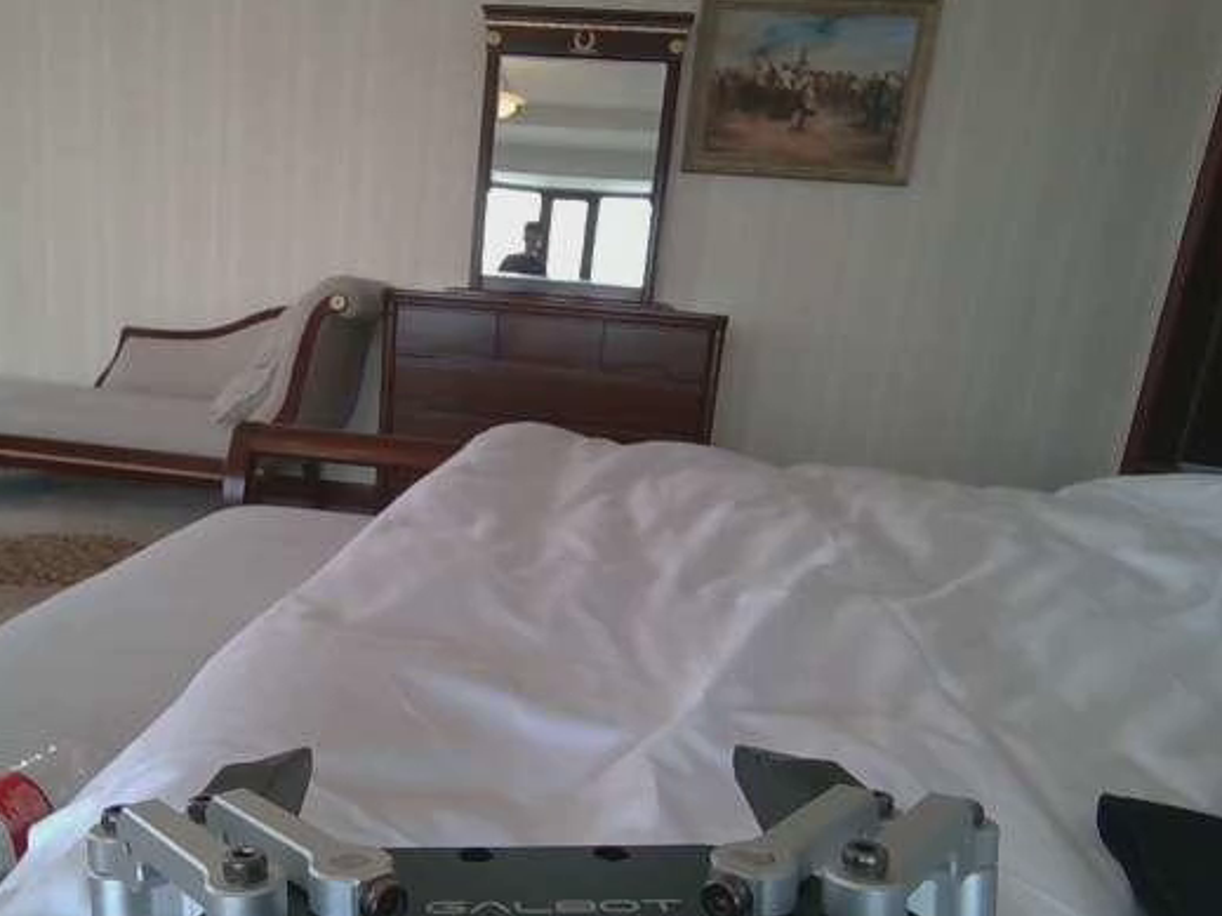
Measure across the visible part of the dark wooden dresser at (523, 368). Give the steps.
Physical span ≈ 112.5 cm
Opposite edges: (385, 364), (717, 375)
Span in pixels = √((717 - 385)² + (375 - 364)²) = 332 px
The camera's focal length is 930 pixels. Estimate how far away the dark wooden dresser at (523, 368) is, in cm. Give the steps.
Distance from the camera = focal length × physical span / span in pixels = 930 × 112.5 / 332 = 315.1 cm
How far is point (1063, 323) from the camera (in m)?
3.338
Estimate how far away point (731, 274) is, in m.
3.455
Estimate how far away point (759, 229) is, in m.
3.402
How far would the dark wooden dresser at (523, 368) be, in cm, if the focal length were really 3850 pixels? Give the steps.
Distance from the camera = focal length × physical span / span in pixels = 3850 × 112.5 / 332 = 1304.6 cm
